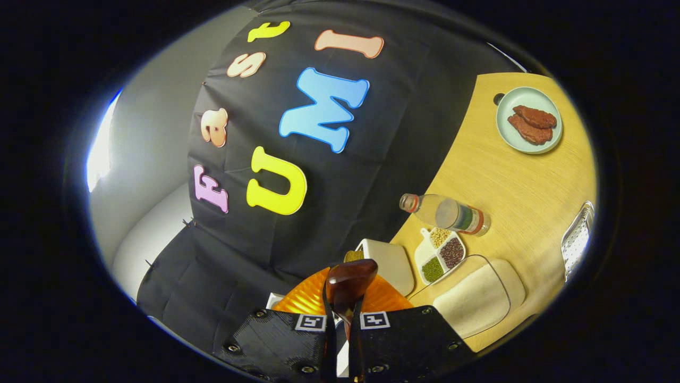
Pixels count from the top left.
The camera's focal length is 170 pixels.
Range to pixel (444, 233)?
approximately 15.2 in
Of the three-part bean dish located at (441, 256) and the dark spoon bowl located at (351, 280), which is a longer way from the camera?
the three-part bean dish
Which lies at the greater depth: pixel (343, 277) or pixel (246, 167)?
pixel (246, 167)
